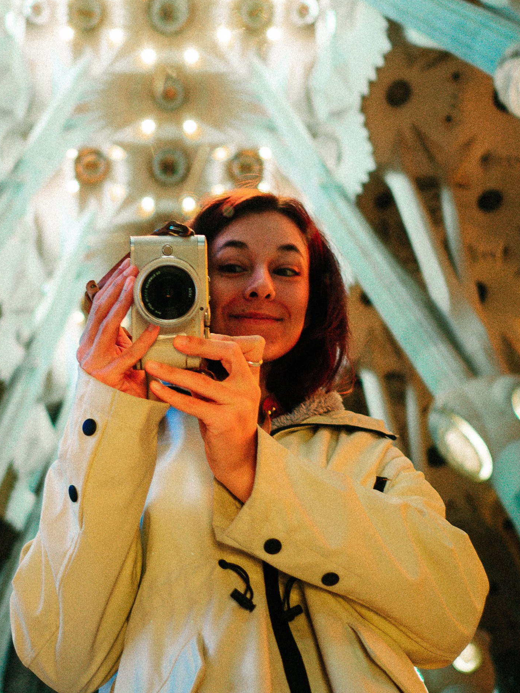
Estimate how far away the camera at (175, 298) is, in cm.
72.8
